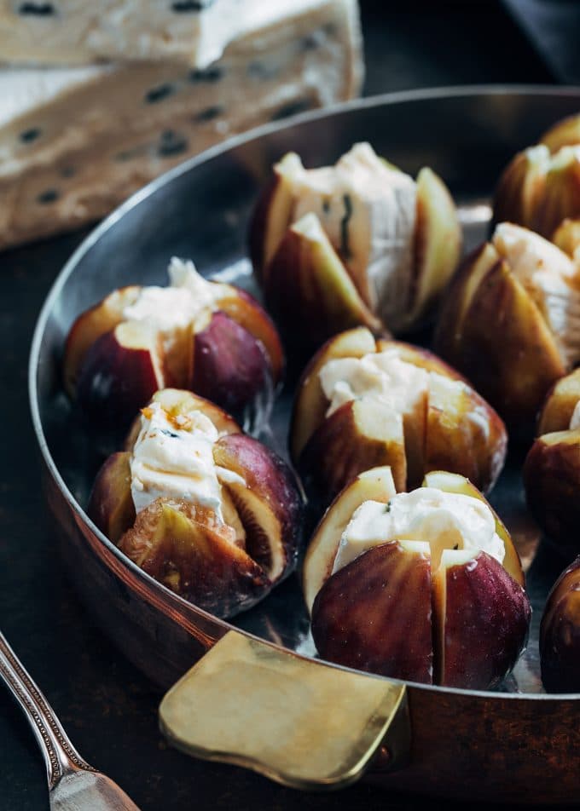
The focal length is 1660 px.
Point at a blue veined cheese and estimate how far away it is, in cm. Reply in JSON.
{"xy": [364, 221], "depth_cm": 43.6}
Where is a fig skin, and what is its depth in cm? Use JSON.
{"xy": [416, 599], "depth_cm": 33.4}
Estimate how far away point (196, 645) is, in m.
0.34
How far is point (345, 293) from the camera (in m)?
0.43
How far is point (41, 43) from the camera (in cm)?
50.4
